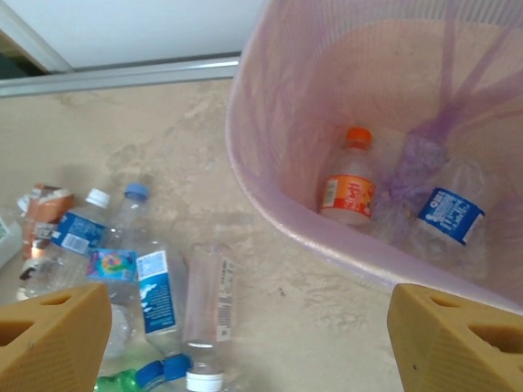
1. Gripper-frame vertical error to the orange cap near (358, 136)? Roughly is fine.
Down by 9 cm.
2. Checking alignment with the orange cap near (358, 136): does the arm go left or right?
Right.
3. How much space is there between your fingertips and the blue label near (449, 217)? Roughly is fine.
Around 35 cm.
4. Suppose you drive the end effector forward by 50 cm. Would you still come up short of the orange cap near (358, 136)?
No.
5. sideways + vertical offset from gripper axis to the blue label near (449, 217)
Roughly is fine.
Right by 21 cm; down by 14 cm.
